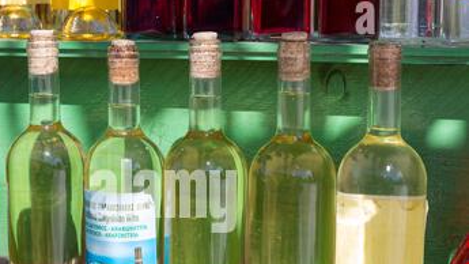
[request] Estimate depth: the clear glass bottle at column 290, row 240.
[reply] The camera is 1279 mm from the clear glass bottle at column 290, row 240.
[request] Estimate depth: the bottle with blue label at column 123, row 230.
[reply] The camera is 1285 mm from the bottle with blue label at column 123, row 230.
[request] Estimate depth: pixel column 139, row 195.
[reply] The camera is 1287 mm from pixel column 139, row 195.
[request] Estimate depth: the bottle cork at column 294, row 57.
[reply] The camera is 1246 mm from the bottle cork at column 294, row 57.
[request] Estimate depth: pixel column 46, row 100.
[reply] The camera is 1314 mm from pixel column 46, row 100.
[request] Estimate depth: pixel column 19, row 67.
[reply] The camera is 1462 mm from pixel column 19, row 67.
